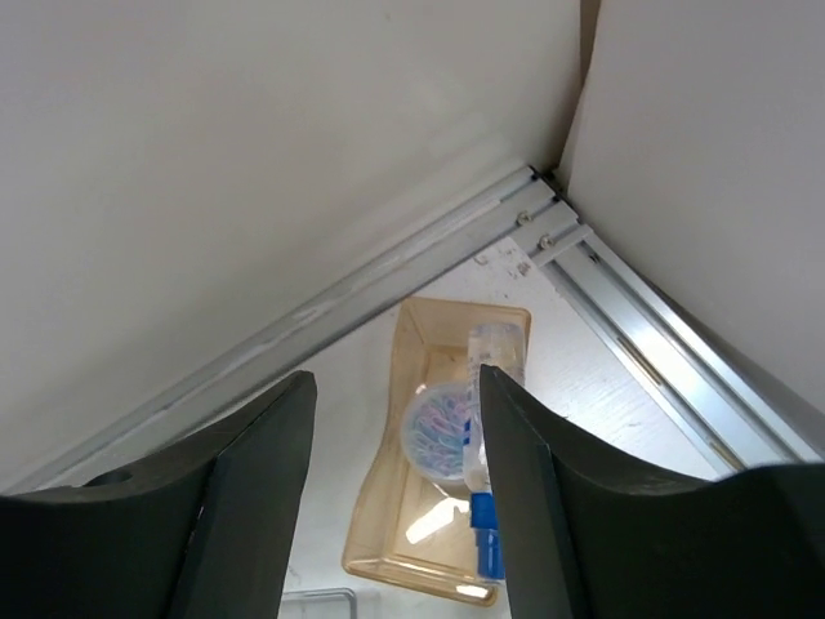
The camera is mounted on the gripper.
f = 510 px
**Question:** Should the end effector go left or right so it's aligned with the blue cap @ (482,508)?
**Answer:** right

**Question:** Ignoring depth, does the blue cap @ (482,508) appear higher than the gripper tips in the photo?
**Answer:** no

